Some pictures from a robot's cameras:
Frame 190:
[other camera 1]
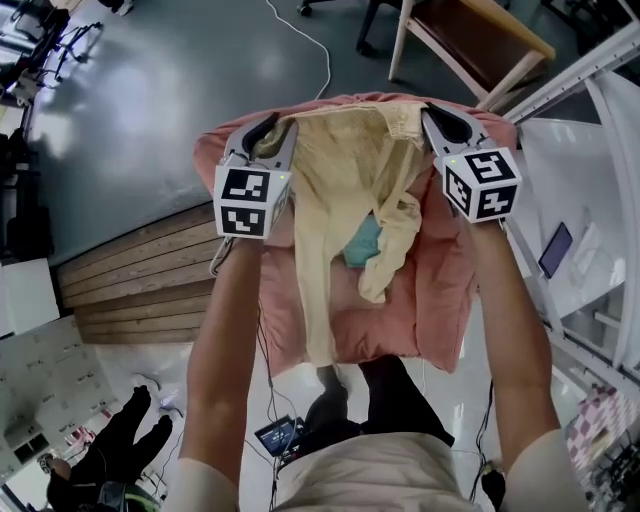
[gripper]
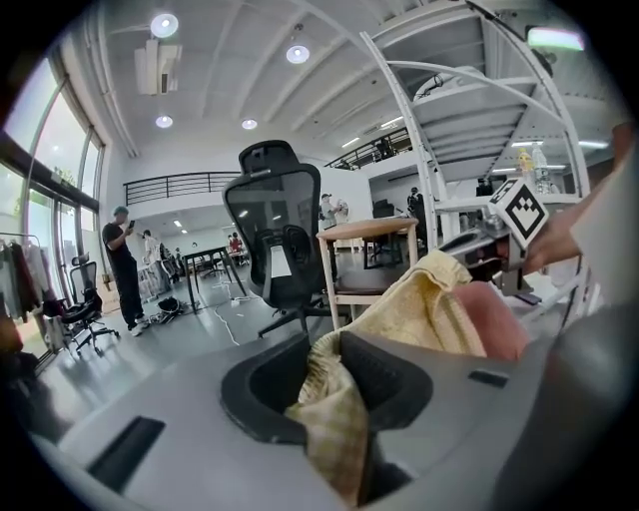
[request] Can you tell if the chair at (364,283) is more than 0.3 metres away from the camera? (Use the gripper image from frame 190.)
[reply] yes
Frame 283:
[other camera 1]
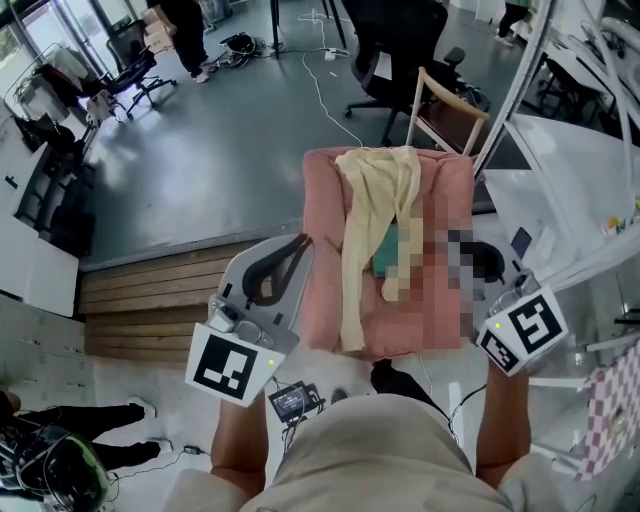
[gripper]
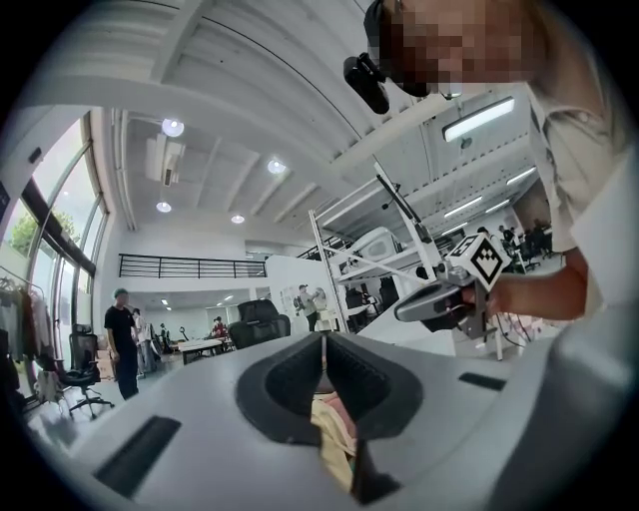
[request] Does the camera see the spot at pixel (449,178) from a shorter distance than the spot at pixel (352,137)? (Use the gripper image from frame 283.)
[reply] no
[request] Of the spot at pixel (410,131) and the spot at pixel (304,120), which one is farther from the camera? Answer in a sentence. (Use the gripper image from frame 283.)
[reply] When the spot at pixel (304,120) and the spot at pixel (410,131) are compared by camera distance, the farther is the spot at pixel (410,131).
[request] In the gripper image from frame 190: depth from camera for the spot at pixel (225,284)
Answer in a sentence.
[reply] The spot at pixel (225,284) is at a depth of 2.75 metres.
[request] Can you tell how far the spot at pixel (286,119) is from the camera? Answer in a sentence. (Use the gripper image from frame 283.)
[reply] The distance from the camera to the spot at pixel (286,119) is 1.06 metres.
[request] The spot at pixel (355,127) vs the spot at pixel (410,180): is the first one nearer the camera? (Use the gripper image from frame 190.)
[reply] no
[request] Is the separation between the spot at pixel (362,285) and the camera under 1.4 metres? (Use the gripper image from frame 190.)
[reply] yes
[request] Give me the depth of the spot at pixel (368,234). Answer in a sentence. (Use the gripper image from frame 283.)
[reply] The spot at pixel (368,234) appears at a camera distance of 1.00 metres.
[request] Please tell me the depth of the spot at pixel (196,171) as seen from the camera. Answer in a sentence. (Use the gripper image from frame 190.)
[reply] Relative to the camera, the spot at pixel (196,171) sits at a depth of 4.09 metres.
